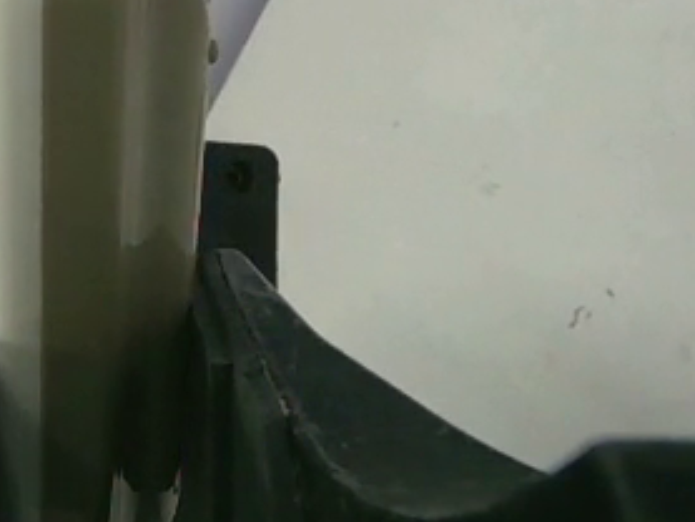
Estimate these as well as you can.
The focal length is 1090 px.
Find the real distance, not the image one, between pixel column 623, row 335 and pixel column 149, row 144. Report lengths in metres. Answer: The distance is about 0.345 metres.
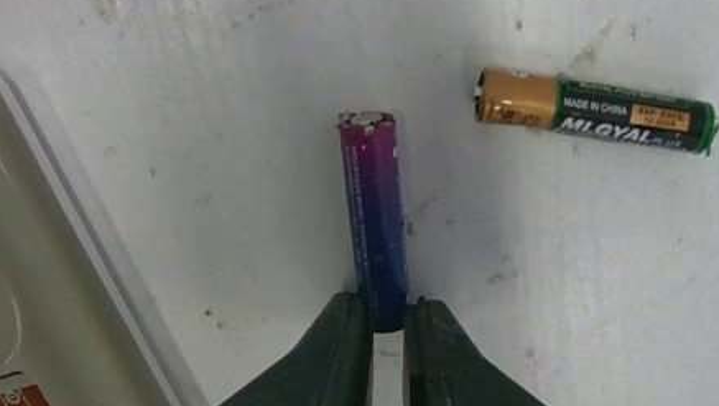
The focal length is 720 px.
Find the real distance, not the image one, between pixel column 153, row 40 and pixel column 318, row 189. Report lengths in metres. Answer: The distance is about 0.041 metres.
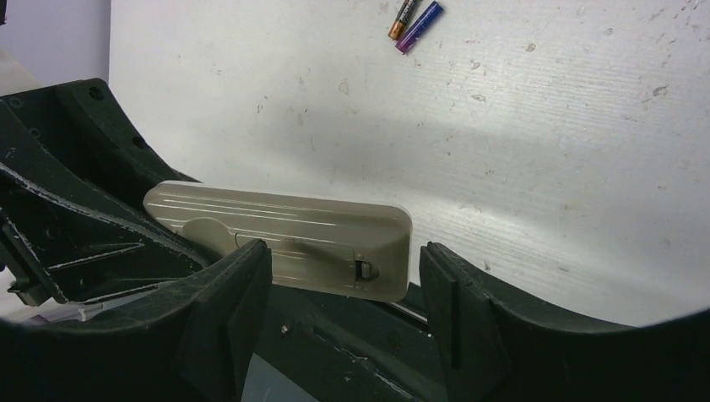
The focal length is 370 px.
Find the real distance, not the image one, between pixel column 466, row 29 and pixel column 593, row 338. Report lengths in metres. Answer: The distance is about 0.269 metres.
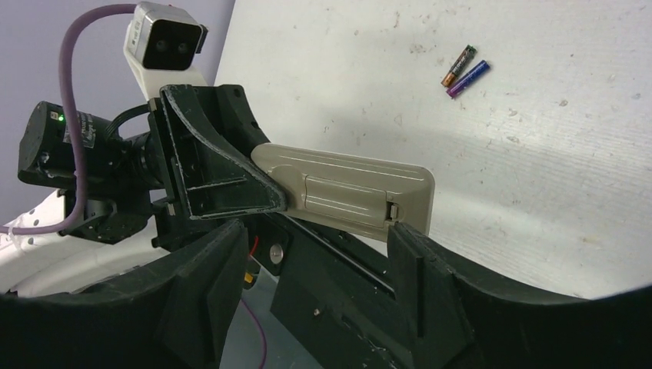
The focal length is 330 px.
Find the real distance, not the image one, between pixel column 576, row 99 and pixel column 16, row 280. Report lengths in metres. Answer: The distance is about 0.596 metres.
